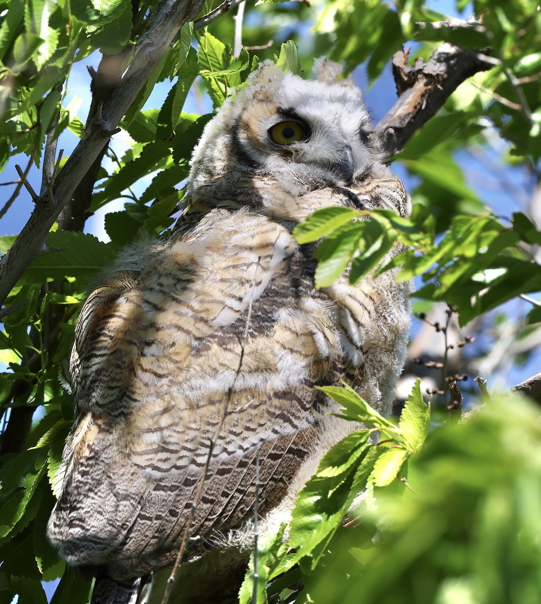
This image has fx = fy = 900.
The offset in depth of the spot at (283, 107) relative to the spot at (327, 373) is 14.7 cm.
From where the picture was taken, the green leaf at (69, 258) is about 70.3 cm away.
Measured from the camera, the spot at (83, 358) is 67.4 cm away.
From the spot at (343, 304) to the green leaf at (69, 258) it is 21.5 cm.
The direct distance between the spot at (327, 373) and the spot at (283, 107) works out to 27.4 cm.
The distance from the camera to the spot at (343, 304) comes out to 68.9 cm.
